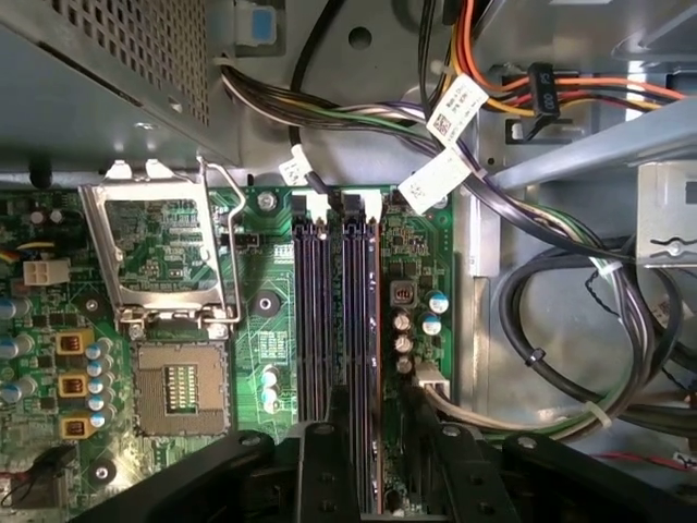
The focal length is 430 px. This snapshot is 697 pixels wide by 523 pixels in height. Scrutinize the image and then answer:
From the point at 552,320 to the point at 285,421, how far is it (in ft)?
0.43

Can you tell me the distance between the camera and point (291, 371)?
188mm

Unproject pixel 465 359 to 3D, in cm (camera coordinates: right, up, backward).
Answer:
(5.4, -4.3, -19.8)

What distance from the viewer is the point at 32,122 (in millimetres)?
108

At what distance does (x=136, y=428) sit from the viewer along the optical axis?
18.8 cm

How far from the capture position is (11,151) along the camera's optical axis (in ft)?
0.48

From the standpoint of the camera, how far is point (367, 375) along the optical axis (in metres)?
0.17

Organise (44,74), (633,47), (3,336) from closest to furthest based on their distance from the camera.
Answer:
(44,74) < (633,47) < (3,336)

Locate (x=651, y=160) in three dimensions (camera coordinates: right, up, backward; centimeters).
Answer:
(9.9, 3.4, -13.9)

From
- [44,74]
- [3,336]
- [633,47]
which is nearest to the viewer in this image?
[44,74]

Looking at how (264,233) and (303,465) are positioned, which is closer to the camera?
(303,465)

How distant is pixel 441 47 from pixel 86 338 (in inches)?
7.75

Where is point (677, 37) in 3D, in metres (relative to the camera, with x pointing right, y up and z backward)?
(0.118, 0.082, -0.153)

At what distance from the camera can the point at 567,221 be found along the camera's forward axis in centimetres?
15.7

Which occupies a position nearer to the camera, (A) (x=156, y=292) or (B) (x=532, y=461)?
(B) (x=532, y=461)

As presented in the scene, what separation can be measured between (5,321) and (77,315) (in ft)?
0.10

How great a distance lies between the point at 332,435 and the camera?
0.12m

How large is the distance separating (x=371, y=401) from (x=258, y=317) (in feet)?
0.20

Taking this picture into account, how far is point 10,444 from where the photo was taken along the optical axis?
0.19 meters

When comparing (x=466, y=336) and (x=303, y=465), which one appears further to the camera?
(x=466, y=336)

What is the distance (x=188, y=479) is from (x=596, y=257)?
14.4 centimetres

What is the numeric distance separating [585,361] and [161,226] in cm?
20.2

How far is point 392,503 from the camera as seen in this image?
7.35 inches
